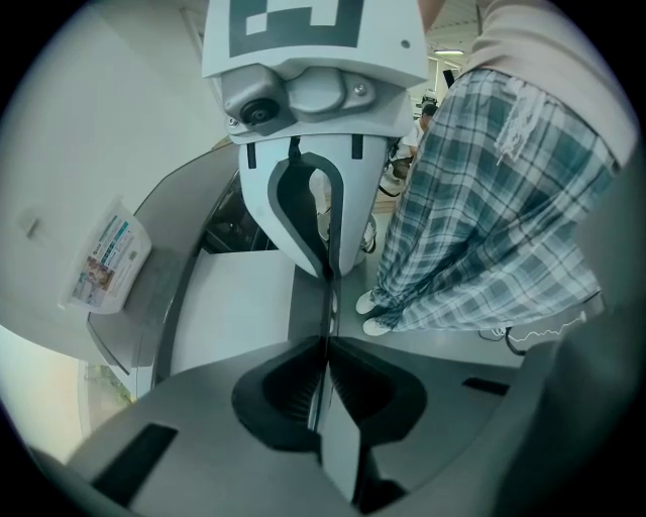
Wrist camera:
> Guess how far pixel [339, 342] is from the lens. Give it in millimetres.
About 97 millimetres
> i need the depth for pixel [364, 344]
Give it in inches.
About 3.5 inches
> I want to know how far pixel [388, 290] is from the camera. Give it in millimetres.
About 472 millimetres
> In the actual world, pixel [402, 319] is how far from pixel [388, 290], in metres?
About 0.104 metres
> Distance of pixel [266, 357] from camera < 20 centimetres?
Yes
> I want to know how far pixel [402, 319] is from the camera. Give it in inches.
About 16.3 inches
